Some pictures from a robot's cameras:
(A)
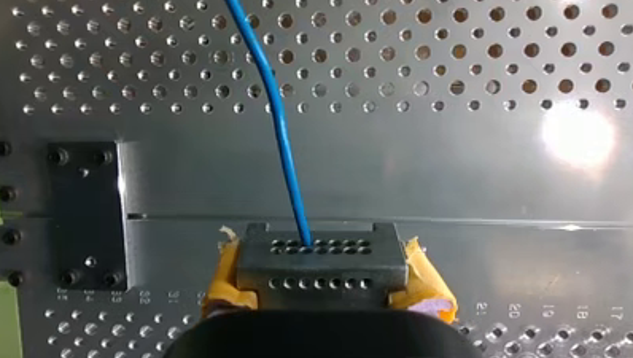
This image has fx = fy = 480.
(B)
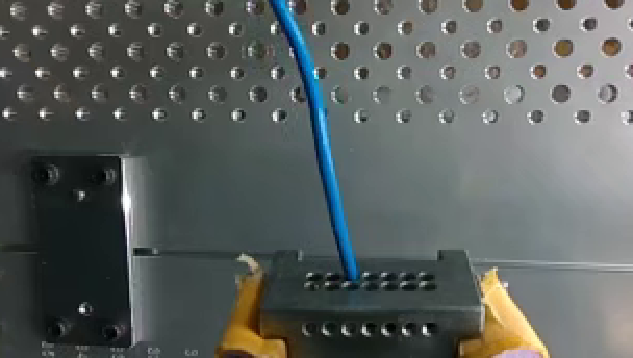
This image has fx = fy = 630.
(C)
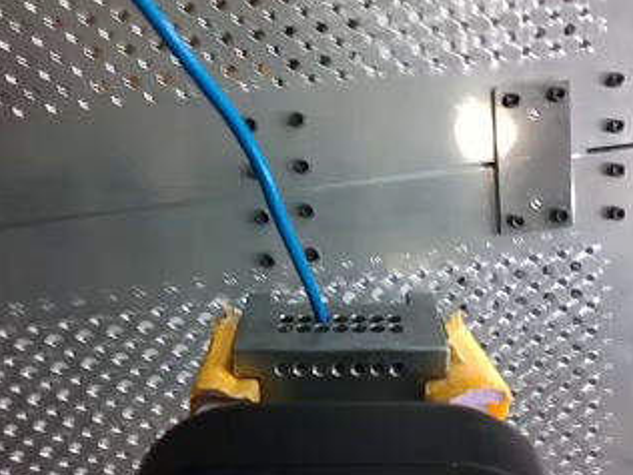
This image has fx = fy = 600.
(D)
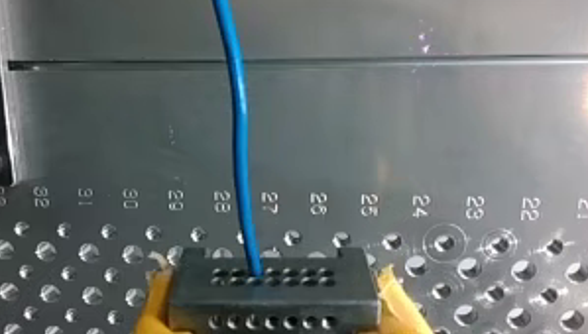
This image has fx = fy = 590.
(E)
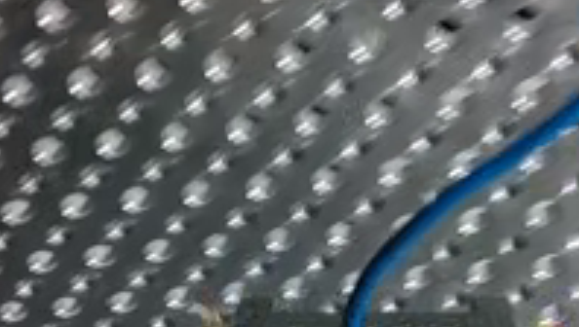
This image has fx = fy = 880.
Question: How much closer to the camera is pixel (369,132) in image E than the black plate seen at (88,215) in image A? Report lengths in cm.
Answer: 7cm

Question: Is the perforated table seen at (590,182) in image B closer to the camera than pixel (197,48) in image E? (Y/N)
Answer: N

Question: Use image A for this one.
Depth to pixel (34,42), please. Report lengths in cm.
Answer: 30cm

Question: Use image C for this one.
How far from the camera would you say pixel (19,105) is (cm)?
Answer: 38cm

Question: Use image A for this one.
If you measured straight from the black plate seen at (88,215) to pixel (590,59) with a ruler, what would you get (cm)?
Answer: 32cm

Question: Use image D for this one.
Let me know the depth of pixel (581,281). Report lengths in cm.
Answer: 23cm

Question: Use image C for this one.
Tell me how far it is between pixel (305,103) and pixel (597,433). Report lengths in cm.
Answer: 32cm

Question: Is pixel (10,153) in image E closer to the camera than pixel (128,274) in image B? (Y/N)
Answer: Y

